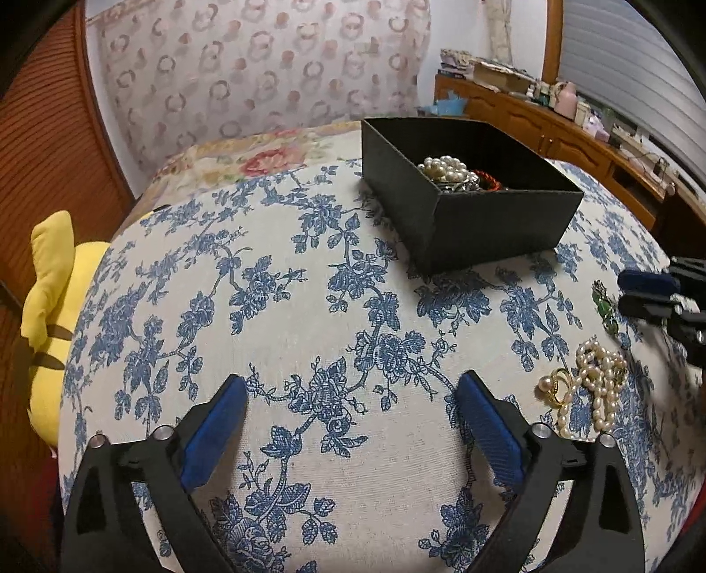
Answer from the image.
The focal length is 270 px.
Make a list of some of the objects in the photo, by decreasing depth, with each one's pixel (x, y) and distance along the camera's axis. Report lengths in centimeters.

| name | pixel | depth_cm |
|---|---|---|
| wooden cabinet | [479, 107] | 131.1 |
| wooden cabinet | [523, 125] | 106.7 |
| red beaded bracelet | [490, 184] | 19.5 |
| pearl necklace | [446, 169] | 18.7 |
| floral bed | [272, 263] | 16.5 |
| black box | [441, 232] | 12.8 |
| gold ring | [562, 374] | 11.2 |

